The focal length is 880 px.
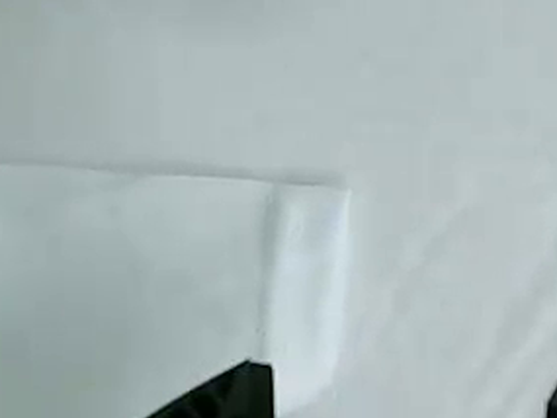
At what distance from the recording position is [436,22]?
0.19 metres

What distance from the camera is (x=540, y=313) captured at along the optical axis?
0.21 m

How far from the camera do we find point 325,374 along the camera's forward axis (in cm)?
21.4

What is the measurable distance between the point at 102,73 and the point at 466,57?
0.265 feet

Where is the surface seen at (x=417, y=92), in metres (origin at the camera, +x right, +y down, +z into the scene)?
(0.031, -0.026, 0.198)

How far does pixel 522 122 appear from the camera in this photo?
0.650 ft

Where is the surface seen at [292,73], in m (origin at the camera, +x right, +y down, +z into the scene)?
(0.003, -0.030, 0.199)

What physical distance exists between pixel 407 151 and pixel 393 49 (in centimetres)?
2.3

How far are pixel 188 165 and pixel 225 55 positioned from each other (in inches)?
1.03

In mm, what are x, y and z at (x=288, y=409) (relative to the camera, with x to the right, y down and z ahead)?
(2, 50, 217)

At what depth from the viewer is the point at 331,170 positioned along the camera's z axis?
20.3 cm

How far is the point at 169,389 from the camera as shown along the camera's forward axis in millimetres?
217

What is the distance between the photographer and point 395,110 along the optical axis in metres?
0.20

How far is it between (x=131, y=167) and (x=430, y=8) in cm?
7.6

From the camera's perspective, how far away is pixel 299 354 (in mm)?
213

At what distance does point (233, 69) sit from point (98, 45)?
0.099 ft

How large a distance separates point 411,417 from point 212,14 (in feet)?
0.35

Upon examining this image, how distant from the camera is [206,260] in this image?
0.21 m
